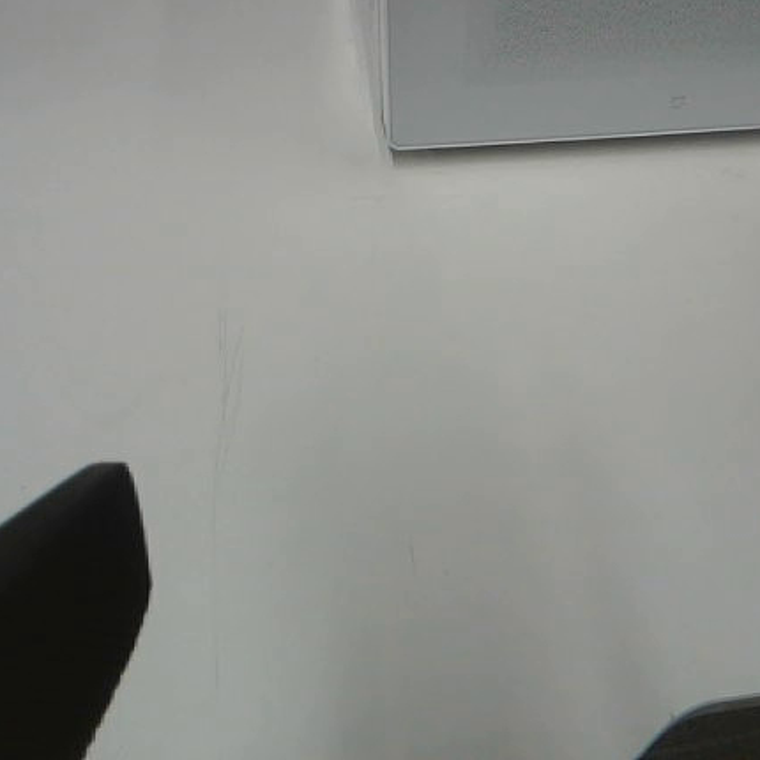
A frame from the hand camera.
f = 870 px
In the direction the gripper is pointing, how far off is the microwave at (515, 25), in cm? It's 38.6 centimeters.
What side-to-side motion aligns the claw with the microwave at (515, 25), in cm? Approximately 3.1 centimeters to the right.
